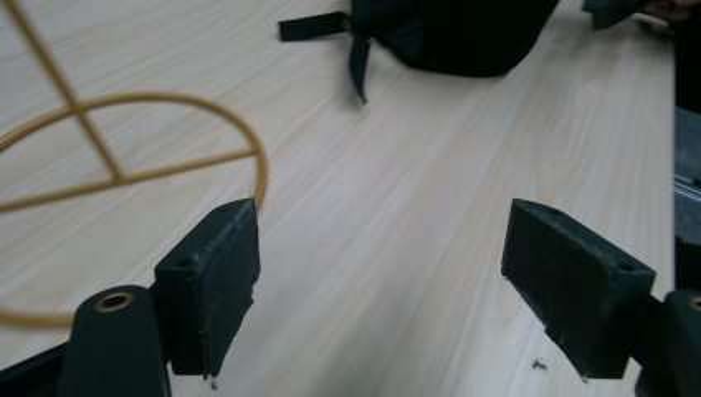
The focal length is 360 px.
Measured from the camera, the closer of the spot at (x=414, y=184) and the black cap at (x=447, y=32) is the spot at (x=414, y=184).
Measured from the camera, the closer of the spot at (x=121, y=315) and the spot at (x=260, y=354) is the spot at (x=121, y=315).
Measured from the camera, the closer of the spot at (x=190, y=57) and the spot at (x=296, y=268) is the spot at (x=296, y=268).
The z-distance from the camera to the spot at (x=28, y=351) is 14.0 centimeters.
